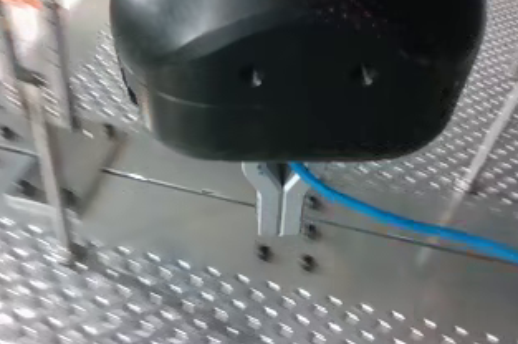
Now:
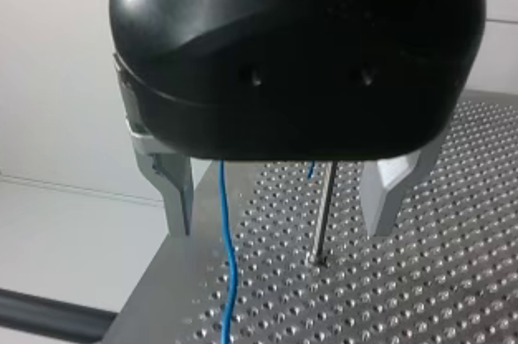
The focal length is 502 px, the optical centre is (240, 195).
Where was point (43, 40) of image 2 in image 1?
out of view
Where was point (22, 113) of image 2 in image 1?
out of view
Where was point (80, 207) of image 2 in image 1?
hidden
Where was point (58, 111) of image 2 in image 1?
out of view
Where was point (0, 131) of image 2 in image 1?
out of view
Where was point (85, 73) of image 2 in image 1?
out of view
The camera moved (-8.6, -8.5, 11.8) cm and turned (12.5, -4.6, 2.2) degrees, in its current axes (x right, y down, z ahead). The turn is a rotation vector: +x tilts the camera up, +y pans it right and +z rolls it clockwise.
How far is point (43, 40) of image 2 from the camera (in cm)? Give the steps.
Same point in image 1: out of view, so can't triangulate
Estimated depth: about 146.8 cm
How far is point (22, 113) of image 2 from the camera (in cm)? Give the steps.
Same point in image 1: out of view, so can't triangulate
Estimated depth: about 162.6 cm
